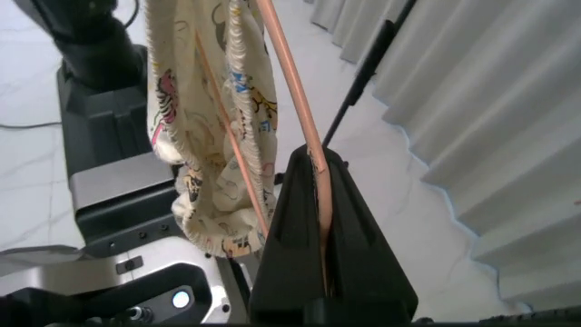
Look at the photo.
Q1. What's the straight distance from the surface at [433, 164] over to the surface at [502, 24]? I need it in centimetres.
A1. 63.9

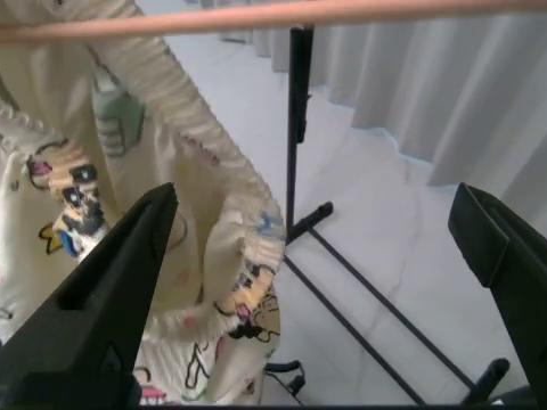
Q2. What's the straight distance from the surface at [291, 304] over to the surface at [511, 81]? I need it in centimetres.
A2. 92.6

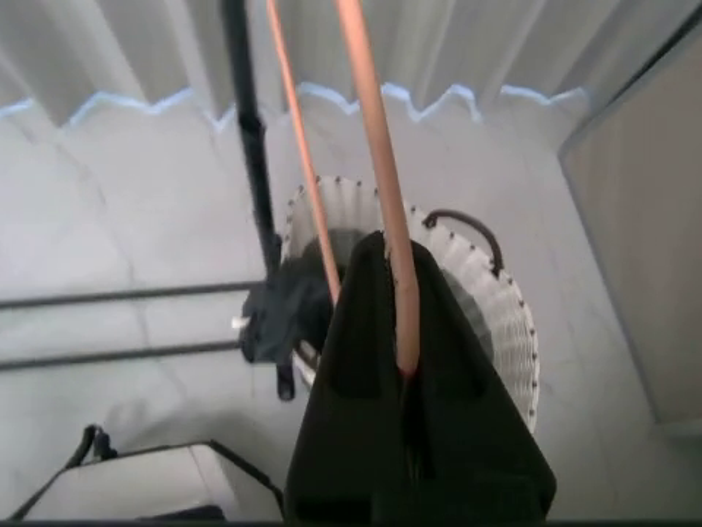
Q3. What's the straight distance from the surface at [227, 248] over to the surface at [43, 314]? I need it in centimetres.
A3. 44.8

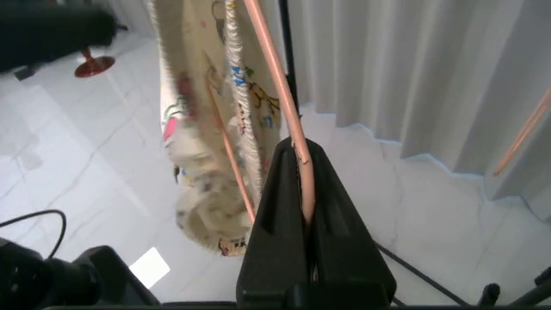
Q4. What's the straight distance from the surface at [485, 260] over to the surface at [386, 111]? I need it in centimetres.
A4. 76.3

